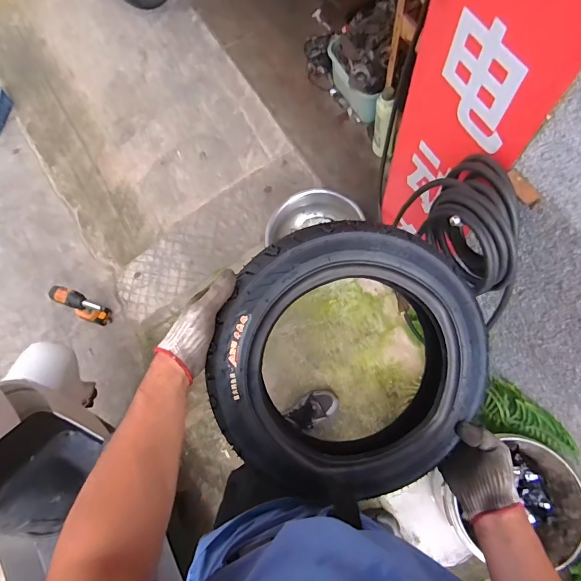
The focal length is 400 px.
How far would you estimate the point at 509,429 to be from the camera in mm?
1047

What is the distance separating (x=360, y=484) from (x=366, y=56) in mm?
1644

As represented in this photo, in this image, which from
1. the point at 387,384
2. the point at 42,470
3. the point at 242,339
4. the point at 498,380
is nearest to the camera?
the point at 242,339

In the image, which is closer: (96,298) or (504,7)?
(504,7)

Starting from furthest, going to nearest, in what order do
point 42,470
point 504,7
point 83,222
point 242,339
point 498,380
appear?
point 83,222 → point 498,380 → point 42,470 → point 504,7 → point 242,339

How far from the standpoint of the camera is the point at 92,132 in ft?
7.161

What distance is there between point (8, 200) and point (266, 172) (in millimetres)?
1412

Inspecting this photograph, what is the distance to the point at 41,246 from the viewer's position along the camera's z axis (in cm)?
205.8

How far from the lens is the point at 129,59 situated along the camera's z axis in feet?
7.249

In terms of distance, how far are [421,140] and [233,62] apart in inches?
59.89

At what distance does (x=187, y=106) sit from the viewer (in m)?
2.009

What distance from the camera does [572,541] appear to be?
36.17 inches

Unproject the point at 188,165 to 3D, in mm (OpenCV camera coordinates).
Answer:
(-461, -564, 1896)

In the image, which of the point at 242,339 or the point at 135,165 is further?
the point at 135,165

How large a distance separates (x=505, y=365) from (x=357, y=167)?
1.043m

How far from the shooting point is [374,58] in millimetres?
1626

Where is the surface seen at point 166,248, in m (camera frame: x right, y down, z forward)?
(-0.540, -0.177, 1.790)

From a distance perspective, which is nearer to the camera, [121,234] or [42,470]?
[42,470]

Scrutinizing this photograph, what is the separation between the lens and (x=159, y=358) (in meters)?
0.465

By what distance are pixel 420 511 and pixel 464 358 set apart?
1008mm

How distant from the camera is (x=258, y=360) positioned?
1.702 feet

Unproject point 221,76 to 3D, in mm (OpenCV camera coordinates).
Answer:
(-326, -1021, 2026)

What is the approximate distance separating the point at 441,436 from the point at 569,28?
0.541 metres
